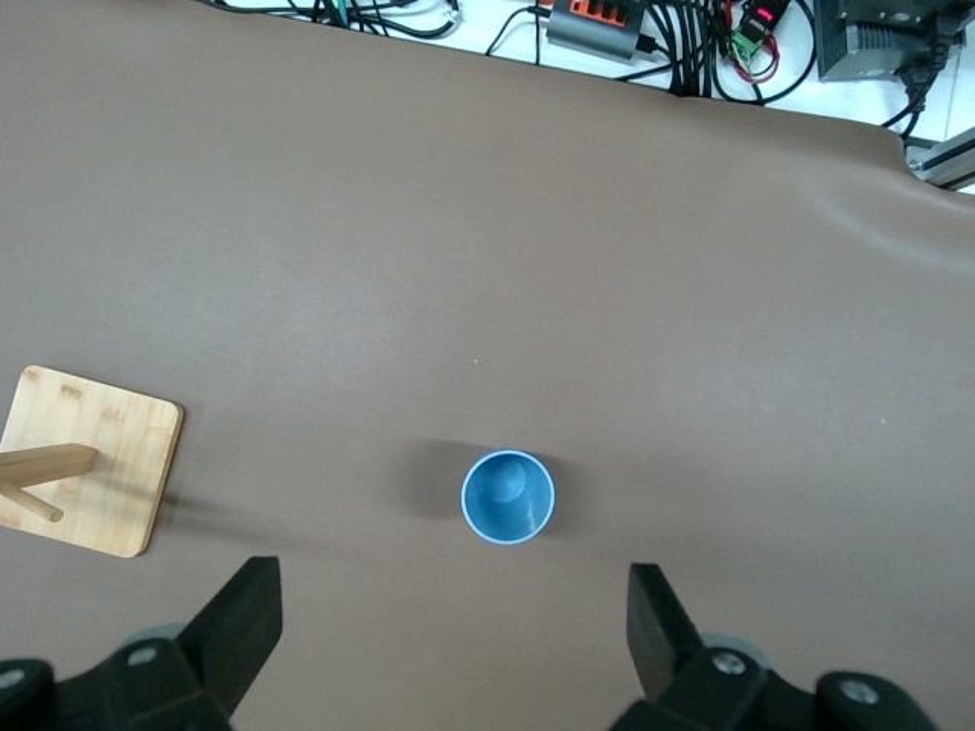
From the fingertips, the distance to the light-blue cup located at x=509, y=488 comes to 435 mm.
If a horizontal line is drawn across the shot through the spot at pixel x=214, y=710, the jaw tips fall above it.
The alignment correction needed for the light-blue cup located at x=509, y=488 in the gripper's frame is 27 mm to the right and 92 mm down.
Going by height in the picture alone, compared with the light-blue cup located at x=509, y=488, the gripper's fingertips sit lower.
